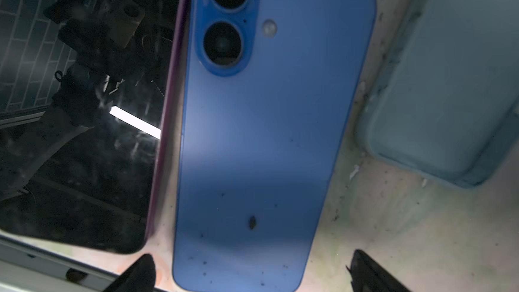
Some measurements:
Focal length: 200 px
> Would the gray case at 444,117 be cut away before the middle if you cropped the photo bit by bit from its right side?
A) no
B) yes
B)
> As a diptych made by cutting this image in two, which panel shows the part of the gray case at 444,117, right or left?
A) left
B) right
B)
